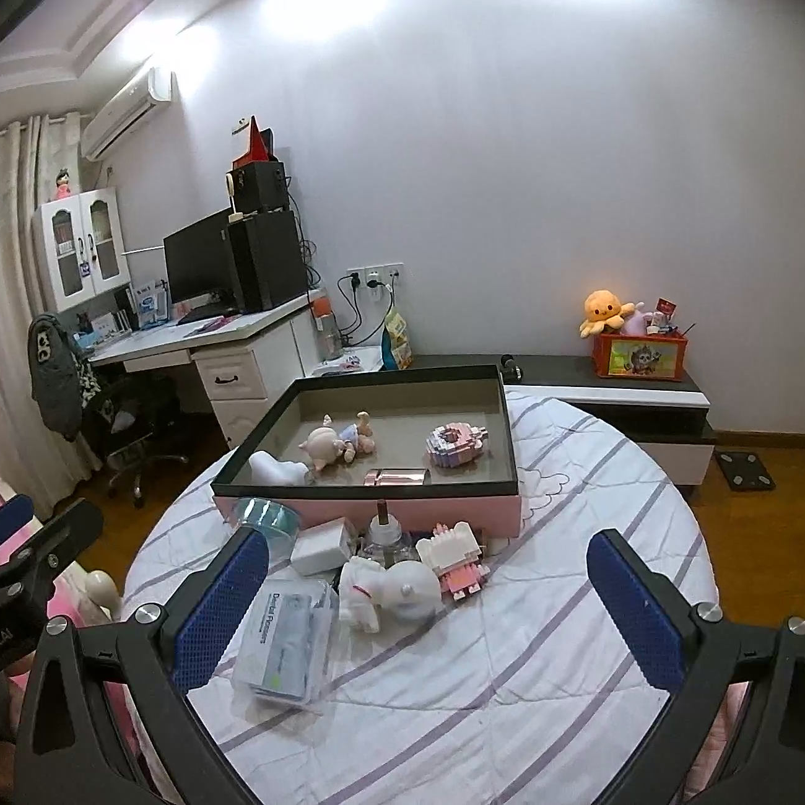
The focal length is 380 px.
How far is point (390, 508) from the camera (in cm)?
29.7
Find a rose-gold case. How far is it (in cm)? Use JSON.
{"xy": [395, 478], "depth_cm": 31.3}
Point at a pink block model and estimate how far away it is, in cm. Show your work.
Pixel: (457, 443)
Endpoints: (426, 445), (485, 445)
Size in pixels = 485 - 426 = 59 px
True size: about 5.9 cm
Depth = focal length * true size / size in pixels = 380 * 5.9 / 59 = 38.0 cm
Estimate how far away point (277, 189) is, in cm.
119.0
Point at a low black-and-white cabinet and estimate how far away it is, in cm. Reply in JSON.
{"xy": [636, 397], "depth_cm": 107.1}
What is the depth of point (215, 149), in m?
1.267
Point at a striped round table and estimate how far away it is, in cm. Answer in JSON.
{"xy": [494, 682], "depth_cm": 19.3}
